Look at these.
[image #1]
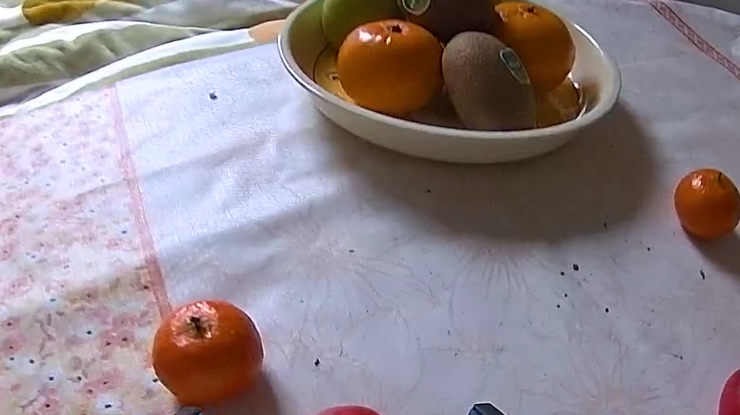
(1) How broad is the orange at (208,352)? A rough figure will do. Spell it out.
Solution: thirty-nine millimetres
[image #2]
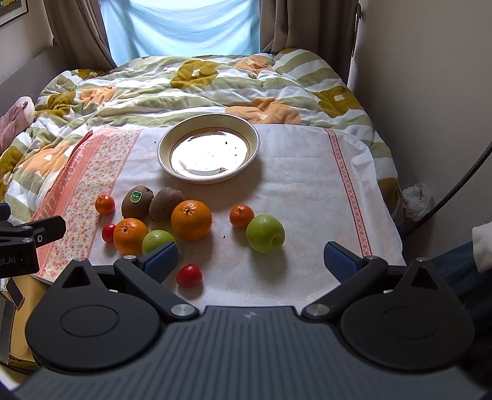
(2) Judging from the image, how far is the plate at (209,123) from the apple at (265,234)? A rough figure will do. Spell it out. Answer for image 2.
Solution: three hundred eight millimetres
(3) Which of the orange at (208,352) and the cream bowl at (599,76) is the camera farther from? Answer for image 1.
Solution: the cream bowl
